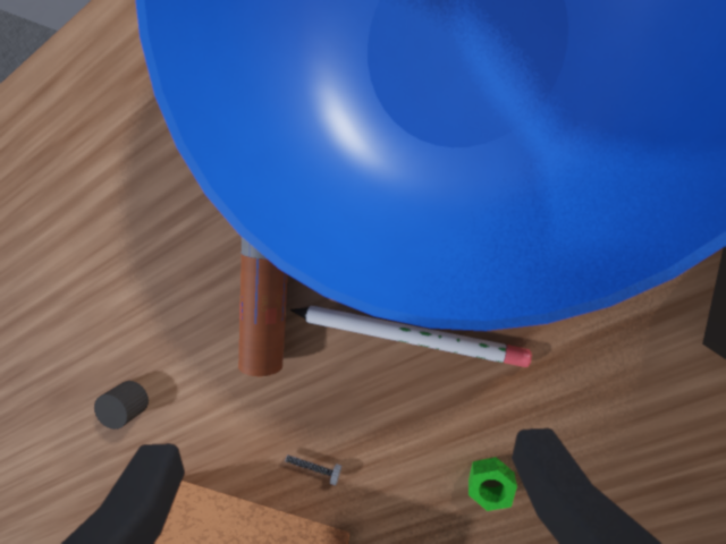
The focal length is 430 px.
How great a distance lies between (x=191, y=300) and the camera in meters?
0.220

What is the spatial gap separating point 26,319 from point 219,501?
0.152m

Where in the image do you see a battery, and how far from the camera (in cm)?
[261, 314], 19.0 cm

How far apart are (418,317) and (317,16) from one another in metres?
0.126

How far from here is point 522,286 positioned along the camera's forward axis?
133 millimetres

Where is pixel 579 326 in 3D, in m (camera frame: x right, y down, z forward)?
(0.092, 0.023, 0.182)

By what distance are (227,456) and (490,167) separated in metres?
0.201

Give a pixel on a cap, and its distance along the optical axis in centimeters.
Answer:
[120, 405], 22.2 centimeters

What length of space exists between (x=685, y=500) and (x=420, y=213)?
6.78 inches

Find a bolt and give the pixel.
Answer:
(317, 468)

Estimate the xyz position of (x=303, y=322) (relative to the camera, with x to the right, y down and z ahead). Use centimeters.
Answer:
(-2.9, 2.5, 20.9)

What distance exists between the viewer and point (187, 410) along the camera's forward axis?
0.769 ft

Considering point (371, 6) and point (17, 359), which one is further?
point (17, 359)

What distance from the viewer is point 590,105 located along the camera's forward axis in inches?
6.17

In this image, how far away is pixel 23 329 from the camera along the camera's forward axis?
0.813 feet

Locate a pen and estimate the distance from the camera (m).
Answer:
[416,336], 0.190 m

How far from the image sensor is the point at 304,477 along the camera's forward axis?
8.94 inches

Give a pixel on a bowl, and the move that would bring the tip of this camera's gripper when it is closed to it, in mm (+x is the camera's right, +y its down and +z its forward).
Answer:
(455,145), offset (41, -97, 65)

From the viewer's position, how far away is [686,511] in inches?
7.39

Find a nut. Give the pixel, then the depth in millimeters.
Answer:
(491, 494), 200 millimeters

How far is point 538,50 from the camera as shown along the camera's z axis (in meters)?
0.160

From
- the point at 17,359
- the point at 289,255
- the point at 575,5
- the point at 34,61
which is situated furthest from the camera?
the point at 17,359

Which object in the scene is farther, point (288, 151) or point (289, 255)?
point (288, 151)
